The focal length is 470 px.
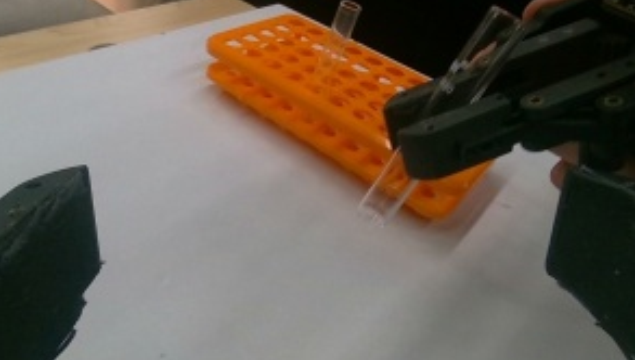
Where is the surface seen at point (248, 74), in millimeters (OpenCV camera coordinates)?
(-57, -86, 378)

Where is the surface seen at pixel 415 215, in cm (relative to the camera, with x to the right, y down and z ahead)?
(7.0, 2.6, 35.2)

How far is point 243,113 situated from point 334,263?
16.9 centimetres

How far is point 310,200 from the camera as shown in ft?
1.107

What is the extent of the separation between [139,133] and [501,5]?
94.0 centimetres

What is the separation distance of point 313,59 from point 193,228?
0.626 ft

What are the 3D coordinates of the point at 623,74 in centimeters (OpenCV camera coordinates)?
(10.1, -3.5, 16.6)

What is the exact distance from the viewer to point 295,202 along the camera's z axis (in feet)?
1.085

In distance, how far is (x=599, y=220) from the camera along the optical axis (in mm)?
87

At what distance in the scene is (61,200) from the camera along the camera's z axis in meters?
0.075

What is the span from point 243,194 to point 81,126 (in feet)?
0.444

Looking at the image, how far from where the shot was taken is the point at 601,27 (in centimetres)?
19.1

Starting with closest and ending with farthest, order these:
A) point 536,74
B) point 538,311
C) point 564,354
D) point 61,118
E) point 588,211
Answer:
point 588,211 → point 536,74 → point 564,354 → point 538,311 → point 61,118

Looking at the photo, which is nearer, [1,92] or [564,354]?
[564,354]

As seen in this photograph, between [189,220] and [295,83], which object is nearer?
[189,220]

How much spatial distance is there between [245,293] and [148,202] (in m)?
0.091

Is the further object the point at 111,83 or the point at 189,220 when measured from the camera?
the point at 111,83

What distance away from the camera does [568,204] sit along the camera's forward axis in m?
0.093

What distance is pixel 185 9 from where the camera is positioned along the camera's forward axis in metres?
0.594

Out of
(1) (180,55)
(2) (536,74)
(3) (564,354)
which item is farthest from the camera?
(1) (180,55)

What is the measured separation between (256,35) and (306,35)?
5.0 cm

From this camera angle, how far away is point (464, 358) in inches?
10.48

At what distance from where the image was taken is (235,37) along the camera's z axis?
15.92 inches
